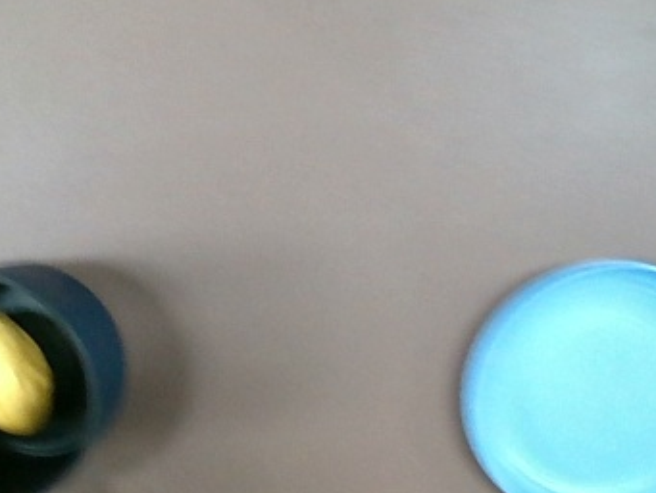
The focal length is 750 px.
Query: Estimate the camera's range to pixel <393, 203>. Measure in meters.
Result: Roughly 0.544 meters
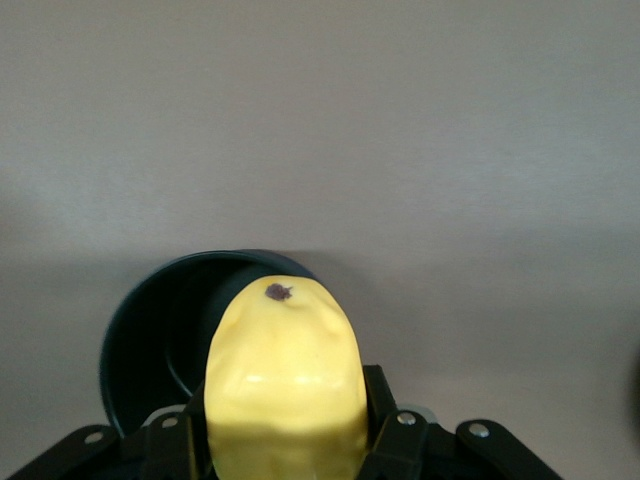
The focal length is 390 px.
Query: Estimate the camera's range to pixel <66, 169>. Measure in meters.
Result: Roughly 0.340 meters
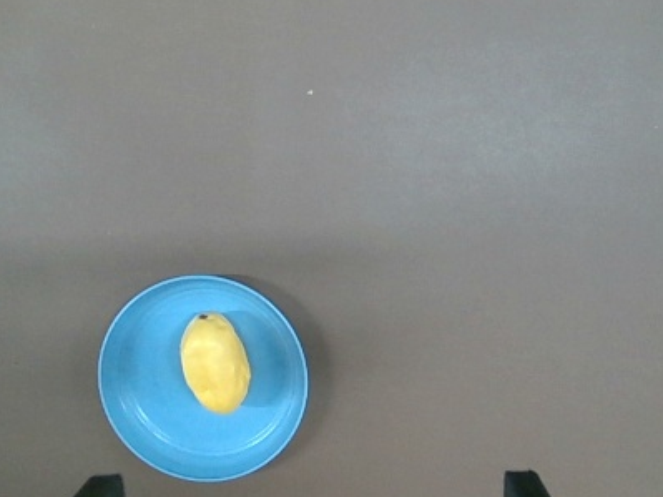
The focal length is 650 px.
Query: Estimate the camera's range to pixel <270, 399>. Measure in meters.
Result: Roughly 0.615 meters
